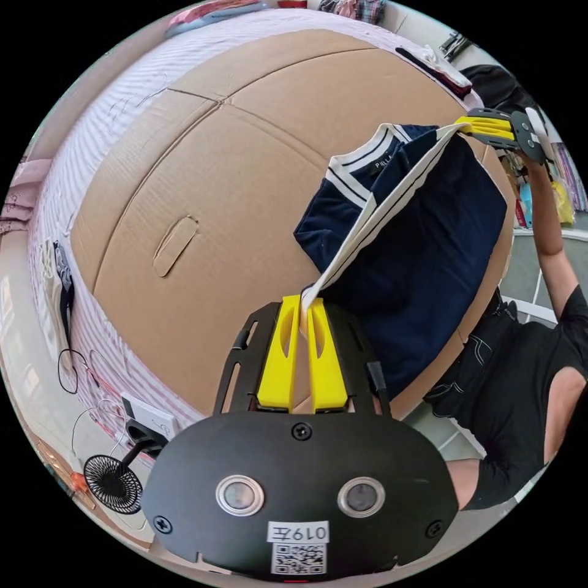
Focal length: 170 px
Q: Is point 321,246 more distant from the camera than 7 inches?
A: yes
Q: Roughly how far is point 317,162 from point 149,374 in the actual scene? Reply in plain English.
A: Best guess: 32.2 inches.
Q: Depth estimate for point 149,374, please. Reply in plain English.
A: Approximately 16.8 inches.
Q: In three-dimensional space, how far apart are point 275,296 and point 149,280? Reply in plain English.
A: Close to 14.1 inches.
